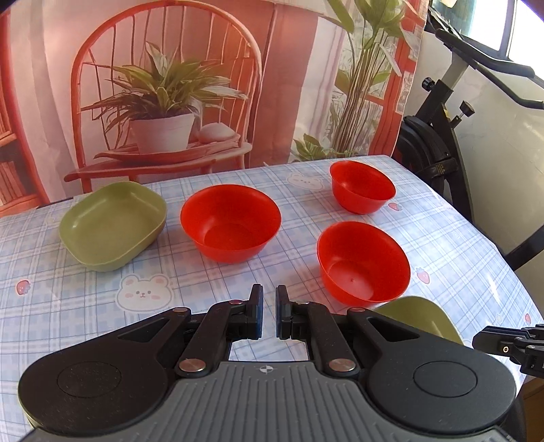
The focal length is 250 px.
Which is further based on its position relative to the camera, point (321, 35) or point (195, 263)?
point (321, 35)

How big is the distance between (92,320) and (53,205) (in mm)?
258

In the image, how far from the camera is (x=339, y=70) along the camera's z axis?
1.743 feet

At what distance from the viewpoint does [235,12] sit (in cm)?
35.2

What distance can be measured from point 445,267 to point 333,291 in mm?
227

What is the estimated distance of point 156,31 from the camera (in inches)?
12.73

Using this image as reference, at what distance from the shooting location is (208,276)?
0.277 meters

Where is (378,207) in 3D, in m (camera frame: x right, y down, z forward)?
(0.174, -0.034, 0.369)

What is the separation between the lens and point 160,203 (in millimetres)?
315

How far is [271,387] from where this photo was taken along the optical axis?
0.167 ft

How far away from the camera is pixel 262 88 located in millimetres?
504

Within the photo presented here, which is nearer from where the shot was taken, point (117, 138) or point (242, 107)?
point (117, 138)

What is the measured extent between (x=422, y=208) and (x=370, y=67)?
16.13 inches

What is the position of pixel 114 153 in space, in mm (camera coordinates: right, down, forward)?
(-330, -166, 463)

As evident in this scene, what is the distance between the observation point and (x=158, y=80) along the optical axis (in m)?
0.398

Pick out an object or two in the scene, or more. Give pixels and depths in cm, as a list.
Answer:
- printed backdrop (163, 85): 41.1 cm
- exercise bike (439, 136): 67.3 cm
- deeper green dish (112, 226): 30.4 cm

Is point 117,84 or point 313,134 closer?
point 117,84

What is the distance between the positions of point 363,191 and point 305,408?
1.421 feet
